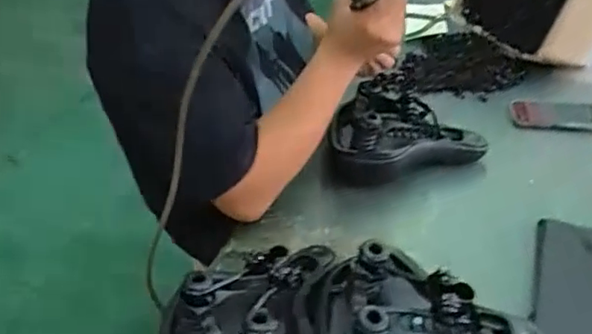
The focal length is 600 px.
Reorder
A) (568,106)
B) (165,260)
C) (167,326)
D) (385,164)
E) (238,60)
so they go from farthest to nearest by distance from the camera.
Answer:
(165,260), (568,106), (385,164), (238,60), (167,326)

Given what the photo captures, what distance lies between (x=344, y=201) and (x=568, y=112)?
0.46 meters

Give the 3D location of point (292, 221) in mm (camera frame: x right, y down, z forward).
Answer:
(-6, 84, 935)

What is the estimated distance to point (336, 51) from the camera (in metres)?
0.86

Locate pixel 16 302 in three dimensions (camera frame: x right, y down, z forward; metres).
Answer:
(-0.813, 0.394, 1.728)

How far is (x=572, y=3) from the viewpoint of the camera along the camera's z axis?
3.542ft

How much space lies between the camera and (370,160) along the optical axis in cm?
94.9

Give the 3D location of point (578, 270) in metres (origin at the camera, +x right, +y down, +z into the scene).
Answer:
(0.378, 0.137, 0.834)

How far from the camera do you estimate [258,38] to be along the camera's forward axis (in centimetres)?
100.5

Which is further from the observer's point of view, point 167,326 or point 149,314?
point 149,314

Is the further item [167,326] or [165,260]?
[165,260]

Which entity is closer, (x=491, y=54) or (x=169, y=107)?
(x=169, y=107)

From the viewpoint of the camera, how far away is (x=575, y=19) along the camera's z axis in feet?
3.61

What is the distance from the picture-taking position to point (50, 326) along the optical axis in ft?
5.51

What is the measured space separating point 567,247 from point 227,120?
50.2 cm

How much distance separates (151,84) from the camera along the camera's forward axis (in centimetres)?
79.9

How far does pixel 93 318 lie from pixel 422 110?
1.19 metres

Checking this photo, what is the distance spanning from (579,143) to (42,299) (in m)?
1.46

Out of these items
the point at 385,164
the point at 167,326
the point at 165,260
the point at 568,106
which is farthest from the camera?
the point at 165,260

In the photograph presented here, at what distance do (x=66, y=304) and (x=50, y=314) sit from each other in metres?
0.05

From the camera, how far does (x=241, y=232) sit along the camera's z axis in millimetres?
909

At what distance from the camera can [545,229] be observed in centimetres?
87.1

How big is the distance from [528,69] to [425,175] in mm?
396
